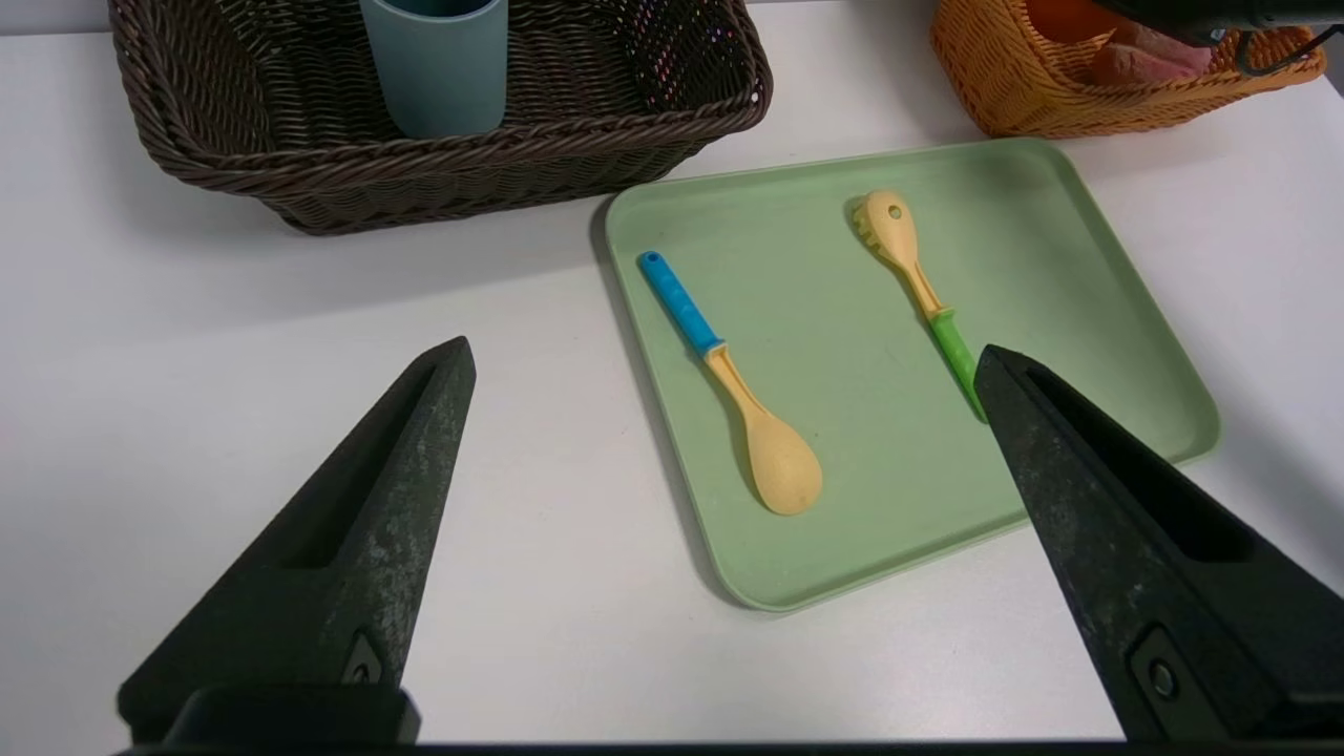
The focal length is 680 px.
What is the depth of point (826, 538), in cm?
37.8
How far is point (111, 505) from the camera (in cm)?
31.3
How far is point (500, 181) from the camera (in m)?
0.372
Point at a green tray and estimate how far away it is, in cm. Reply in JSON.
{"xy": [810, 308], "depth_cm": 43.5}
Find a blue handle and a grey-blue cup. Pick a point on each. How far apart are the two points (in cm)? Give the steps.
Blue handle: pixel (655, 269), depth: about 41.1 cm
Grey-blue cup: pixel (436, 38), depth: about 31.4 cm
Offset across the image: about 13.6 cm
Depth offset = 41.1 - 31.4 = 9.7 cm
Distance = sqrt(offset across the image^2 + depth offset^2) = sqrt(13.6^2 + 9.7^2) = 16.7 cm
